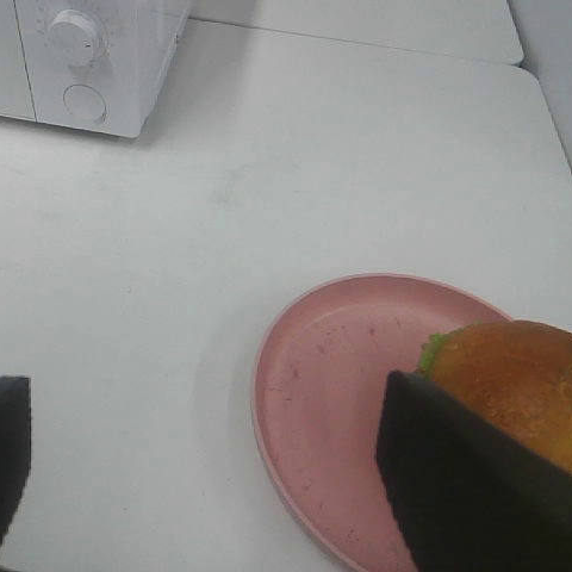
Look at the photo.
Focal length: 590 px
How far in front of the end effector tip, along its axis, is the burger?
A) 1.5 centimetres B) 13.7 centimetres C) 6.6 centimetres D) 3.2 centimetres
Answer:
B
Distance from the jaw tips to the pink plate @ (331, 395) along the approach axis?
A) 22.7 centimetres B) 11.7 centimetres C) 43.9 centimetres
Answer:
A
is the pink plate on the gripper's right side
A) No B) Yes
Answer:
B
